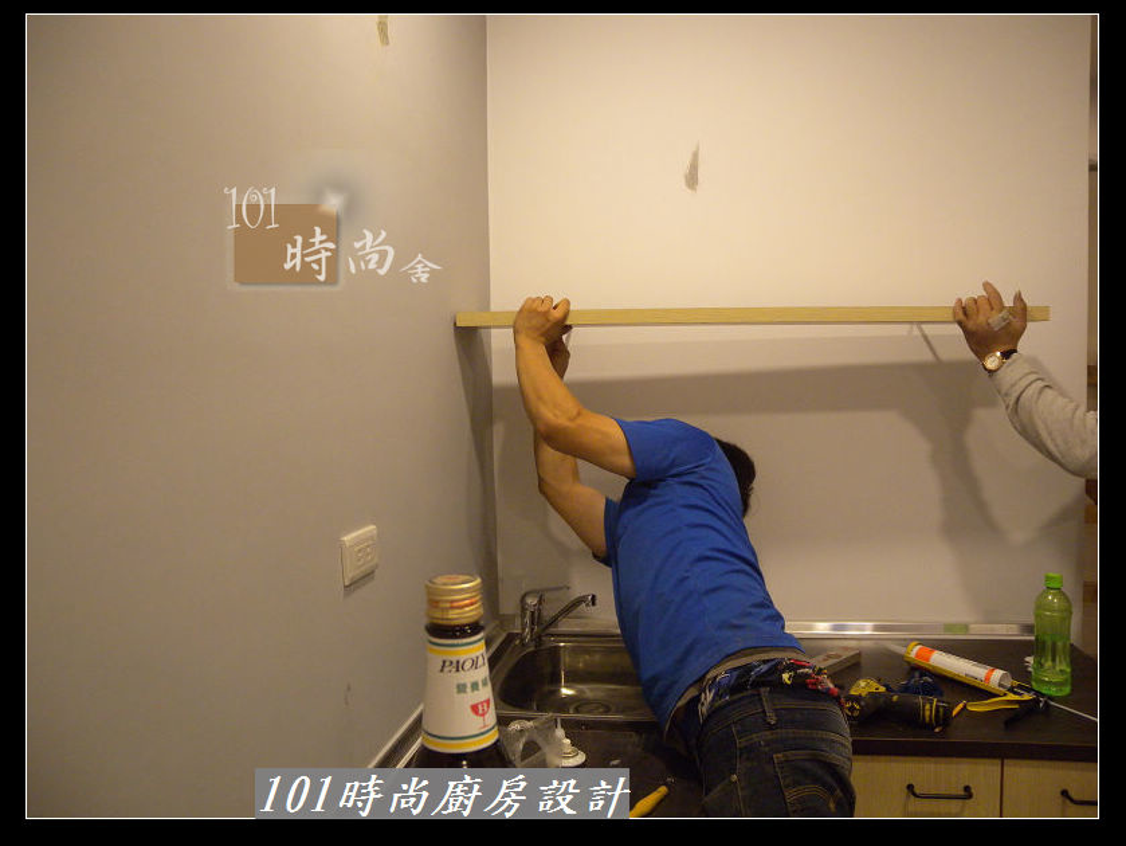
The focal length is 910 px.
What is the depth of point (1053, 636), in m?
1.706
